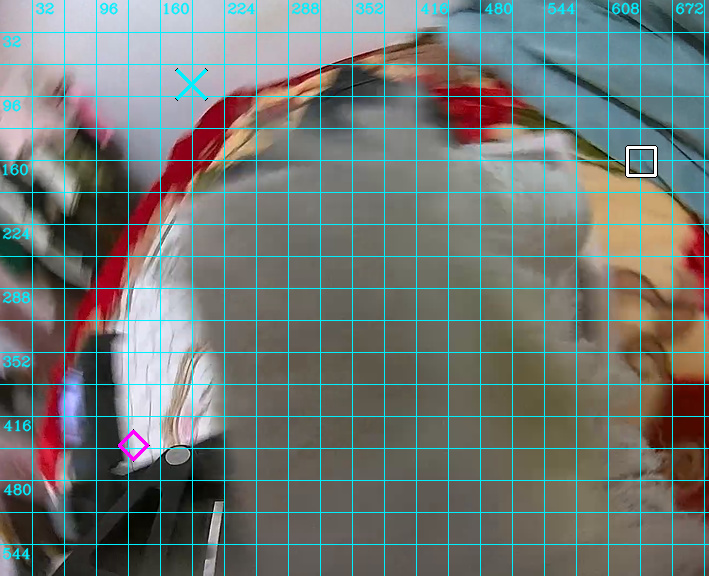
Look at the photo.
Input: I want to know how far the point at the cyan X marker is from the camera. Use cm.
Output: about 108.0 cm
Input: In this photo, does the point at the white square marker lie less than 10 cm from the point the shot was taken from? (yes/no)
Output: no
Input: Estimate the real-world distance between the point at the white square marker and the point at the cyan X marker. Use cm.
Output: about 148.9 cm
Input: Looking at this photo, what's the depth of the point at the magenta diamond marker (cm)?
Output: about 29.8 cm
